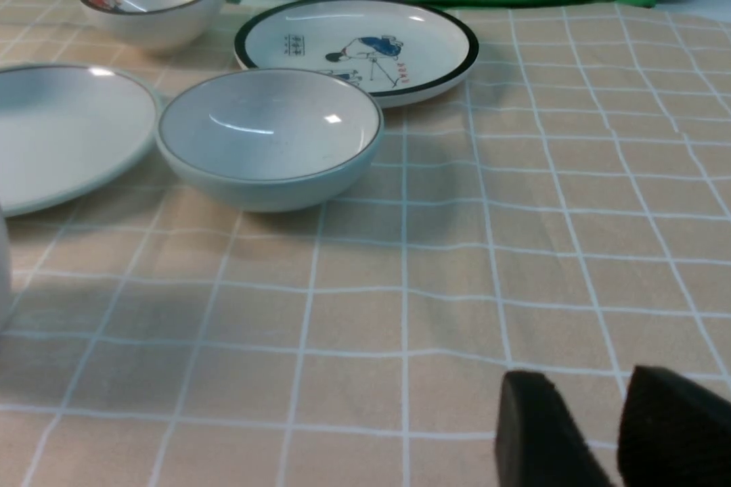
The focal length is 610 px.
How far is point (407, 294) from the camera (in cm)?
31.1
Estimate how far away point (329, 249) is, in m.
0.336
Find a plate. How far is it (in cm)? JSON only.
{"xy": [393, 46], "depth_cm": 51.4}
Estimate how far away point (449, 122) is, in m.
0.437
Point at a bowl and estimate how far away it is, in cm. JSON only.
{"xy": [270, 132], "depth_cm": 40.0}
